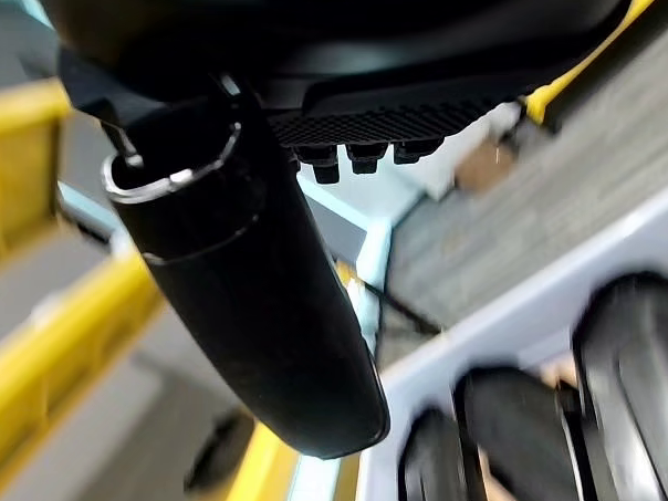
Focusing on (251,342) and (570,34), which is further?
(251,342)

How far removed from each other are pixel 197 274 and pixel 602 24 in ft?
0.28

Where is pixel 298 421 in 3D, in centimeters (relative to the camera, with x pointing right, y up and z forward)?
(-1.0, -4.8, 9.2)

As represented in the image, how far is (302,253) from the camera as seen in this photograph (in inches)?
3.02

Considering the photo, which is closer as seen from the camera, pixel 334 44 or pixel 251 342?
pixel 334 44

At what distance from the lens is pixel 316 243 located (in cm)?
8.0

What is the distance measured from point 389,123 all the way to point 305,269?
0.04 metres

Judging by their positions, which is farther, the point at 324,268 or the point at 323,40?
the point at 324,268

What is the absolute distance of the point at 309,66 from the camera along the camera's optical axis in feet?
0.20

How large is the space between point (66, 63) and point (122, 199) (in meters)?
0.02

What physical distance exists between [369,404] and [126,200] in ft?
0.28

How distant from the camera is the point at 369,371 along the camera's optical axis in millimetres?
100

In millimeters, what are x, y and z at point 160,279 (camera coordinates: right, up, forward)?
(-38, -6, 74)

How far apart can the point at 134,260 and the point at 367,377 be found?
0.68 m

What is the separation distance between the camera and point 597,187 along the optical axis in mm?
1157

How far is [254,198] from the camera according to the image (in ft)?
0.22

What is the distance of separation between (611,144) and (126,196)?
1604 mm

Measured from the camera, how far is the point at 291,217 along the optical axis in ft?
0.24

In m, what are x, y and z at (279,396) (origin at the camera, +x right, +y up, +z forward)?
(-0.015, -0.039, 0.087)

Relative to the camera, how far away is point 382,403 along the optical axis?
0.356 ft

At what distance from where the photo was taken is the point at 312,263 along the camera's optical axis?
0.08 m
